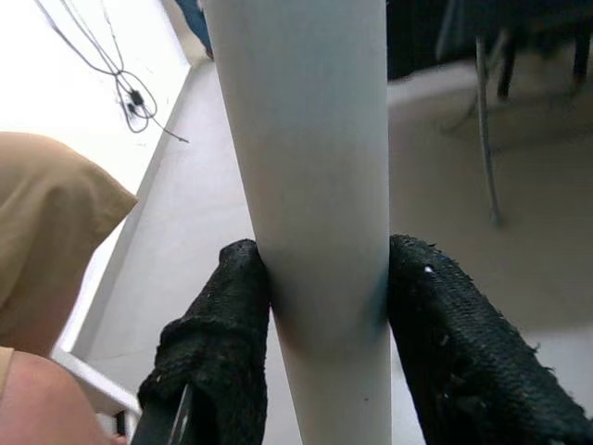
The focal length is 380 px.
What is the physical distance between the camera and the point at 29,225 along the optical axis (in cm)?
35.4

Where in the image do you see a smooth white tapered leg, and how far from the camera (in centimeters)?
(306, 167), 6.9 centimeters

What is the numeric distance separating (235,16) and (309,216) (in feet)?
0.121

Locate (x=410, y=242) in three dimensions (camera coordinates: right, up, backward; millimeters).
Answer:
(25, -4, -86)

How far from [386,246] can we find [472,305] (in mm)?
24

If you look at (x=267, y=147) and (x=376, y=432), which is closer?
(x=267, y=147)

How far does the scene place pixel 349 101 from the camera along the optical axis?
2.58 inches

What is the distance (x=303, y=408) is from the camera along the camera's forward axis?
0.355 feet

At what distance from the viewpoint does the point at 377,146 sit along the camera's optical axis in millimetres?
71

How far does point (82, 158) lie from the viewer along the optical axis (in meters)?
0.396

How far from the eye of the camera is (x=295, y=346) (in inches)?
3.76

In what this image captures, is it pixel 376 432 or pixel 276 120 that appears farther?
pixel 376 432

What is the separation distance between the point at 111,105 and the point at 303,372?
4.887ft

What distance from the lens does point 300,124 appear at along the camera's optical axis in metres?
0.066

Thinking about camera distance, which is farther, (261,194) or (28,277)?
(28,277)

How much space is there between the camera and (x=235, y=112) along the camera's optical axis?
0.071 metres

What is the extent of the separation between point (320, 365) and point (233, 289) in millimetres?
35

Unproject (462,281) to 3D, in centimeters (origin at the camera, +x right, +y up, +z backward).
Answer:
(3.0, -1.0, -7.0)
